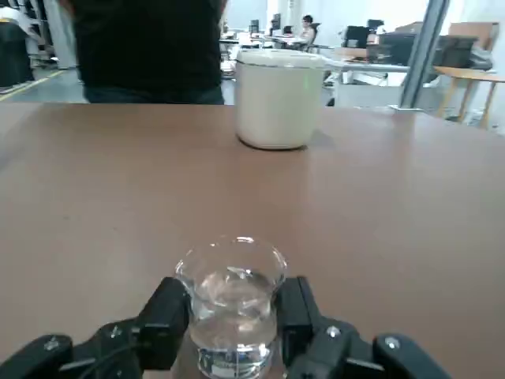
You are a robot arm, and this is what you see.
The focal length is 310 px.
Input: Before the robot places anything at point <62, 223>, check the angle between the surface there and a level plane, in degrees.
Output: 0
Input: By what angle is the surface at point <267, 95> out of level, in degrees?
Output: 83
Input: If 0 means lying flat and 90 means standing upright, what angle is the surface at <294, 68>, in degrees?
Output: 87
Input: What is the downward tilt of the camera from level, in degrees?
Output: 28
